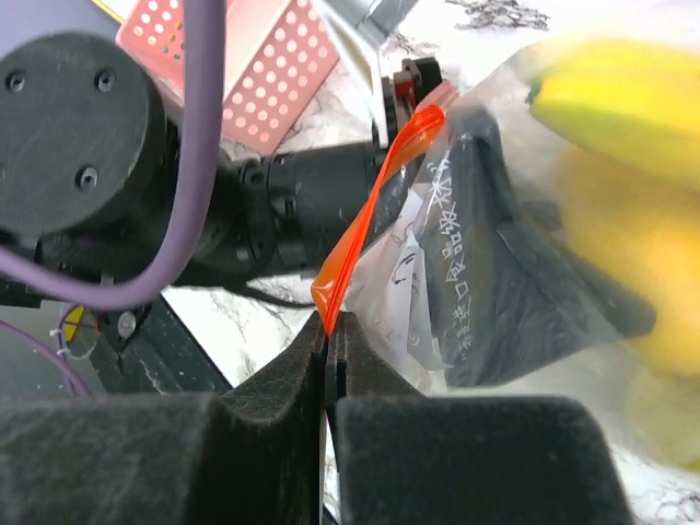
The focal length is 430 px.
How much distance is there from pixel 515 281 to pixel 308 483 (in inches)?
4.75

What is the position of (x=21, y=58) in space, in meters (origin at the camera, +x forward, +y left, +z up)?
(0.117, 0.091, 0.057)

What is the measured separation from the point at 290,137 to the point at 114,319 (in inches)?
11.41

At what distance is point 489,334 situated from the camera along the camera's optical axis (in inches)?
6.31

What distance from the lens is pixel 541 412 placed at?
0.034 metres

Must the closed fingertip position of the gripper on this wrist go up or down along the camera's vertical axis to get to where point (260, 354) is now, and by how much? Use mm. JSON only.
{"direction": "down", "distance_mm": 61}

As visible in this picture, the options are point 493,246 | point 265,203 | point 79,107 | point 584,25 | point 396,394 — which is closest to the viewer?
point 396,394

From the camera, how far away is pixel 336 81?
15.28 inches

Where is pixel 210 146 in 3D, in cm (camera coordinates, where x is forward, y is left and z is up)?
(10.0, 3.3, 2.7)

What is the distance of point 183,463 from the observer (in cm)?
3.1

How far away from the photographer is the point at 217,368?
1.316ft

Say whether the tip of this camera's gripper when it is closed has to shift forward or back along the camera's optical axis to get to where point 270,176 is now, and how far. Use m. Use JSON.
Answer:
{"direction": "forward", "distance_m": 0.030}

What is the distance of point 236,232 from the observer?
7.01 inches

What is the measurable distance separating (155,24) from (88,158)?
42.9 centimetres

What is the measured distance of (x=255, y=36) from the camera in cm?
45.4

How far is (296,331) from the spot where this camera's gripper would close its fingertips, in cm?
22.0

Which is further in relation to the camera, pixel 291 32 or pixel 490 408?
pixel 291 32

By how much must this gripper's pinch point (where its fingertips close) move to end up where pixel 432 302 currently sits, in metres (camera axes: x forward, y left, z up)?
(0.004, -0.035, 0.005)

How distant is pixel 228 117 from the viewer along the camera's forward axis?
1.142ft

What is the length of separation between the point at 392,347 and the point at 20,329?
655 mm

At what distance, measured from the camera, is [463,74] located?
12.80 inches

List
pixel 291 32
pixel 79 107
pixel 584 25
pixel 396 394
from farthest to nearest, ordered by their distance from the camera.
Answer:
pixel 291 32, pixel 584 25, pixel 79 107, pixel 396 394

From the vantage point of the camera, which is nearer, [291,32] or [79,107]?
[79,107]

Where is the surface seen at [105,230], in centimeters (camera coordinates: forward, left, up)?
(12.3, 7.1, 1.0)

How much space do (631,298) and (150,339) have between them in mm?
437

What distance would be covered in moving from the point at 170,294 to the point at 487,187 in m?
0.396

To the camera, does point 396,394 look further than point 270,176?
No
